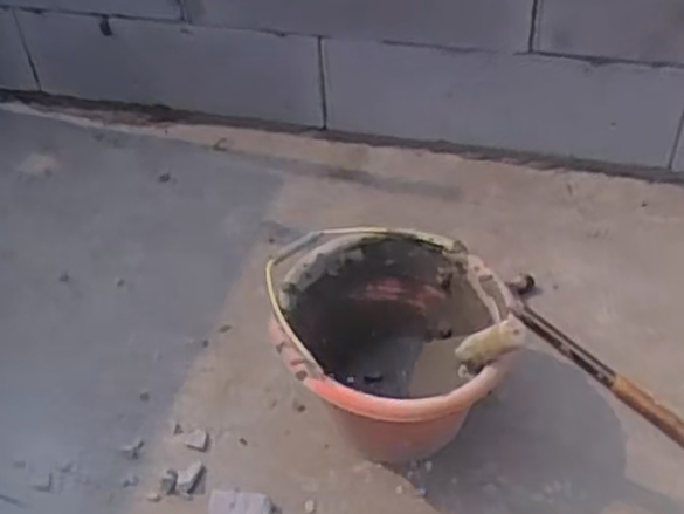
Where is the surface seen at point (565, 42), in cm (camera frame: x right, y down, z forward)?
(35.1, -33.8, 140.5)

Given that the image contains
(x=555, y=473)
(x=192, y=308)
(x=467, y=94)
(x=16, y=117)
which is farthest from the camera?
(x=16, y=117)

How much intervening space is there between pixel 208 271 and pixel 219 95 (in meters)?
0.41

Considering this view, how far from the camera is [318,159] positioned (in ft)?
5.44

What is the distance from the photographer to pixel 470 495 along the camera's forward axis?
1121 mm

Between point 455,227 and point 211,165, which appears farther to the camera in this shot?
point 211,165

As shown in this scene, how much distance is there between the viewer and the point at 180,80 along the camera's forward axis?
1677mm

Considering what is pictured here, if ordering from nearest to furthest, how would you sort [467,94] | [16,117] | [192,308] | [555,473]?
[555,473], [192,308], [467,94], [16,117]

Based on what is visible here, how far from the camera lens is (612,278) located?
1.38m

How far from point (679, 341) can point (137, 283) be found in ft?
2.69

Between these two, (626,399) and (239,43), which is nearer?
(626,399)

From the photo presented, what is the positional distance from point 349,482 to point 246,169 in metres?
0.71

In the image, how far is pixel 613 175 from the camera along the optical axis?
5.083ft

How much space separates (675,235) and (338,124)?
62.1 cm

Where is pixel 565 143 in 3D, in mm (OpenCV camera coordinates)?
(386, -197, 1547)

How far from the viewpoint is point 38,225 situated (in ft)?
5.01

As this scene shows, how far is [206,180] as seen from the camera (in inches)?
63.63

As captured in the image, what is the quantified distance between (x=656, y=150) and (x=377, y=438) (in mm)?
716

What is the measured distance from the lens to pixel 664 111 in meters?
1.45

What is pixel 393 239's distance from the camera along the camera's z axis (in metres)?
1.18

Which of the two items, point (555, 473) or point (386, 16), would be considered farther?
point (386, 16)

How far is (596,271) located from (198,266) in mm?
630

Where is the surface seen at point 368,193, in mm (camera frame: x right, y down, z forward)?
(46, -109, 1526)
